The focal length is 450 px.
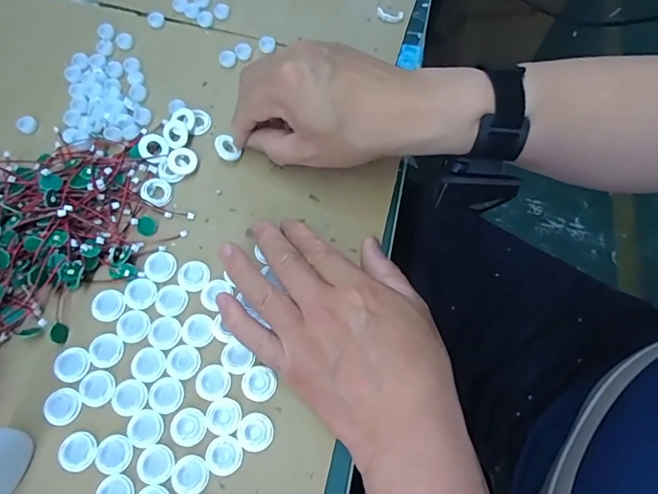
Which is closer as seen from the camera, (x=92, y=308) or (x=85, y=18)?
(x=92, y=308)

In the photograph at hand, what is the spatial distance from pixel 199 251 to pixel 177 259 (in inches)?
0.65

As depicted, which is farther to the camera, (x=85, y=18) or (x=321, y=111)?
(x=85, y=18)

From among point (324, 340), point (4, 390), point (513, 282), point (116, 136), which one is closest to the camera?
point (324, 340)

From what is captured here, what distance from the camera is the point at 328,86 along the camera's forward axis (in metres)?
0.296

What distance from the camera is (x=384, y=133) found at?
0.305 m

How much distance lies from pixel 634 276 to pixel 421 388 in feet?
3.543

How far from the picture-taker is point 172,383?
306mm

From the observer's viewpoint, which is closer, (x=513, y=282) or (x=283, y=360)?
(x=283, y=360)

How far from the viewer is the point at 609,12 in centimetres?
140.9

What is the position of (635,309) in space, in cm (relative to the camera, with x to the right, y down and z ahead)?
(32.0, 6.5, 47.7)

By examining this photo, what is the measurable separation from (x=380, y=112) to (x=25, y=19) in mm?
363

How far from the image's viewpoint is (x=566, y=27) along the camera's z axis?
1.340 m

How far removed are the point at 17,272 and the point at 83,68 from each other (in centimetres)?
18.9

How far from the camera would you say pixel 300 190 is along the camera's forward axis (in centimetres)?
36.5

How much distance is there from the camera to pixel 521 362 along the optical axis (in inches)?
17.32

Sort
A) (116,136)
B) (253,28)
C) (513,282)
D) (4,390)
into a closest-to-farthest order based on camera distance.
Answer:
1. (4,390)
2. (116,136)
3. (253,28)
4. (513,282)

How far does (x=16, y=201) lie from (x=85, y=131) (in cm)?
7.8

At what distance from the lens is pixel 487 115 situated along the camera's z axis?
30.1 centimetres

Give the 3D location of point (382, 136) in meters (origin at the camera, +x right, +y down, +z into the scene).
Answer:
(0.036, -0.074, 0.306)

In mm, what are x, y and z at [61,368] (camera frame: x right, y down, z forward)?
(-182, 82, 308)

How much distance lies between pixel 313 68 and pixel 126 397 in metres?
0.249

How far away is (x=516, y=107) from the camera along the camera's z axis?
0.990ft
